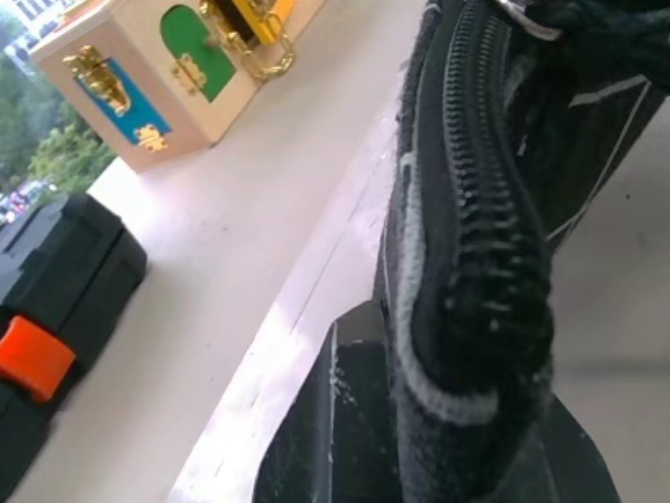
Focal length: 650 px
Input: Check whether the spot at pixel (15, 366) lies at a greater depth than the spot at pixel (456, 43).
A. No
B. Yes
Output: B
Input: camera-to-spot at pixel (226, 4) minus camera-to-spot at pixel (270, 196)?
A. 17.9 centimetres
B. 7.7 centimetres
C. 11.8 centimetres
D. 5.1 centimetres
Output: C
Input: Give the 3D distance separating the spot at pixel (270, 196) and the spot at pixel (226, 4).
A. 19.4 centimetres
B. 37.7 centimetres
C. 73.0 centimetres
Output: A
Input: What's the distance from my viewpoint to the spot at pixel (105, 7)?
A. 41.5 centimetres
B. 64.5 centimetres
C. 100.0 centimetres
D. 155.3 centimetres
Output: A
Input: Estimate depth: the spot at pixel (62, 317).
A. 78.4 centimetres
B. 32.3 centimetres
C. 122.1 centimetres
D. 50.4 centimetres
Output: B
